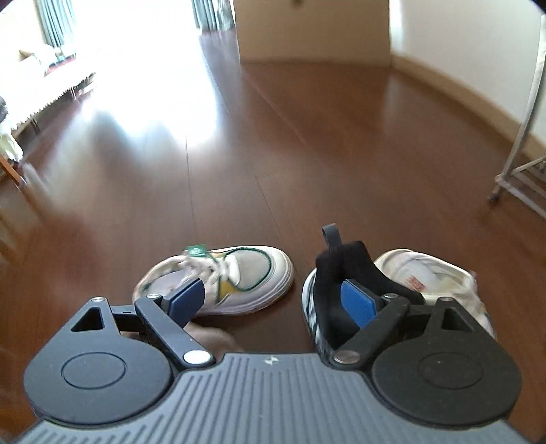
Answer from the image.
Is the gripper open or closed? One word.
Open
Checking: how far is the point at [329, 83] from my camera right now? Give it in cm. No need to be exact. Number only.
76
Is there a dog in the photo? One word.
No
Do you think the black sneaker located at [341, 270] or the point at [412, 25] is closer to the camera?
black sneaker located at [341, 270]
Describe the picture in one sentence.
A black robot gripper is in front of some white and black shoes on a shiny brown floor.
